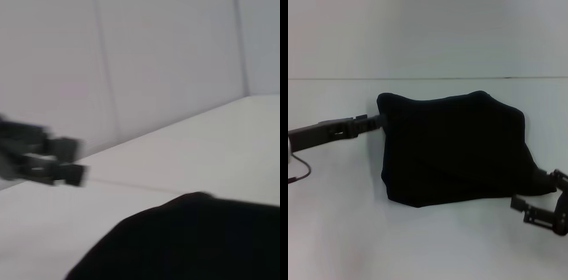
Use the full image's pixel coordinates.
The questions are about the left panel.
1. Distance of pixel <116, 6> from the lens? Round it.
about 39 inches
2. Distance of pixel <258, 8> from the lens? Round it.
about 46 inches
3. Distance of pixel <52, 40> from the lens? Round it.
about 36 inches
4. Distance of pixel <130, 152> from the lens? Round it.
about 38 inches
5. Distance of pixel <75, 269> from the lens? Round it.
about 19 inches
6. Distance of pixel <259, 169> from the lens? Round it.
about 28 inches
